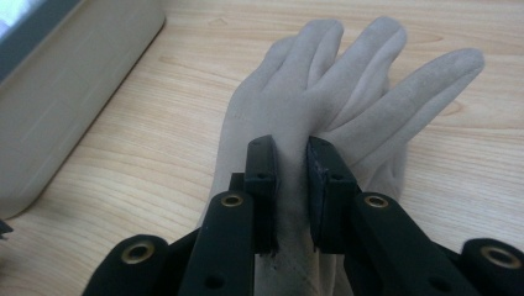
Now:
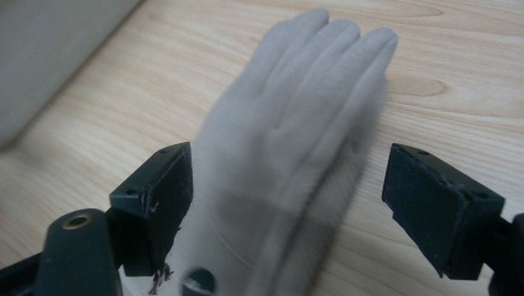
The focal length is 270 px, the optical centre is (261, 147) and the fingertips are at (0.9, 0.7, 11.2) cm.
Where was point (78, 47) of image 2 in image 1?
[95, 97]
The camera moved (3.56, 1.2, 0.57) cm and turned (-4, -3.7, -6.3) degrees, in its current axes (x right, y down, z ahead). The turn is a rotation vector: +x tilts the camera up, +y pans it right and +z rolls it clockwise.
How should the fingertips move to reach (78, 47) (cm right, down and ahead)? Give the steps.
Match in image 1: (95, 97)
Lens distortion: small
Corrected for the turn = (95, 97) rotated by (4, 3.7, 6.3) degrees = (123, 63)
Disparity in x = 123 - 78 = 45 px
Pixels from centre = 123 - 261 = -138 px
Depth = (focal length * move right - pixels from centre * move ahead) / disparity = (270 * 3.56 - (-138) * 0.57) / 45 = (961.2 - (-78.66)) / 45 = 1039.86 / 45 = 23.1 cm
Right of the camera: about -15.9 cm
Down from the camera: about -8.7 cm
Offset = (right, down, depth) - fingertips = (-15.9, -8.7, 23.1) - (0.9, 0.7, 11.2) = (-16.8, -9.4, 11.9) cm
Would closing now pinch that exact spot? no
